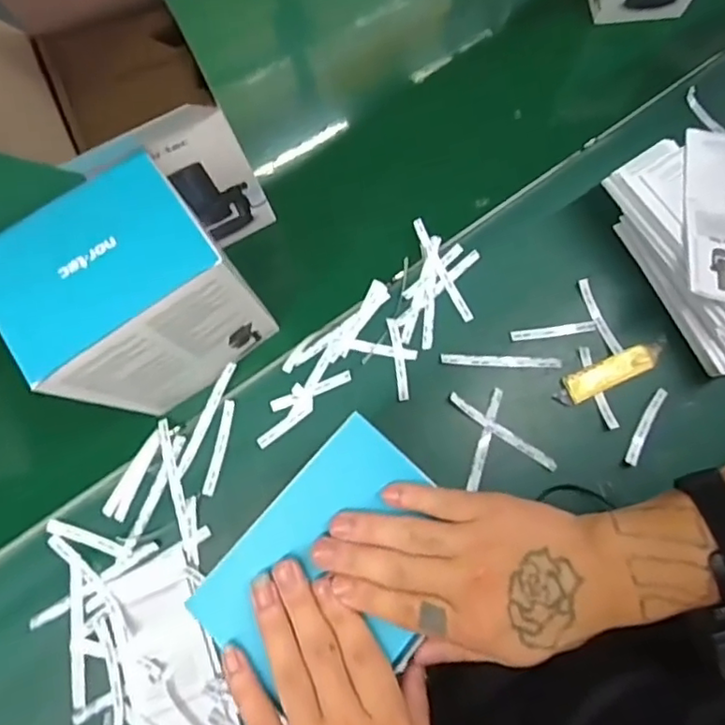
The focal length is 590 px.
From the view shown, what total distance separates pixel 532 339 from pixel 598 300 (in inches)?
3.41

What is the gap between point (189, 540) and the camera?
61.7 centimetres

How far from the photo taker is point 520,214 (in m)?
0.647

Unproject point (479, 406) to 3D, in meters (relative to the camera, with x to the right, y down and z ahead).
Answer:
(0.122, 0.041, 0.621)

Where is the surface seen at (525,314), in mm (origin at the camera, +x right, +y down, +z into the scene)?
(181, -56, 640)

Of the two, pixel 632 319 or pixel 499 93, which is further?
pixel 499 93

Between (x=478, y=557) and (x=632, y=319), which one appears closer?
(x=478, y=557)

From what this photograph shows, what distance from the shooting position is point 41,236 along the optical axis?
1.364 feet

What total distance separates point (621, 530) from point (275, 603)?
20.0 centimetres

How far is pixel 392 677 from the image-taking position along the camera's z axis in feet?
1.195

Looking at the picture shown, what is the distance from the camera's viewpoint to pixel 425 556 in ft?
1.189

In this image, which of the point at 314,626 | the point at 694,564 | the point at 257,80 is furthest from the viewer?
the point at 257,80

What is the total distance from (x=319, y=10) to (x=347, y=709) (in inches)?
65.03

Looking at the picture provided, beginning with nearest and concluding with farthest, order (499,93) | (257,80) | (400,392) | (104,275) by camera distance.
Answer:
(104,275), (400,392), (499,93), (257,80)

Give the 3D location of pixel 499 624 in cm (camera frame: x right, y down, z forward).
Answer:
(7.6, 13.8, 35.0)

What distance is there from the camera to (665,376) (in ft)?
1.999

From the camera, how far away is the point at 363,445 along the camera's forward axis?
39.1cm

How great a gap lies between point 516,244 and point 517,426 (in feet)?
0.654

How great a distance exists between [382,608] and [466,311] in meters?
0.347

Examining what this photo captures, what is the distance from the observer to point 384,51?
1672mm

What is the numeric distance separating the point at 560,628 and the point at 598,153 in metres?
0.476

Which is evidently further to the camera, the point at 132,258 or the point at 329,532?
the point at 132,258

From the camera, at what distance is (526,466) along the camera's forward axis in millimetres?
609
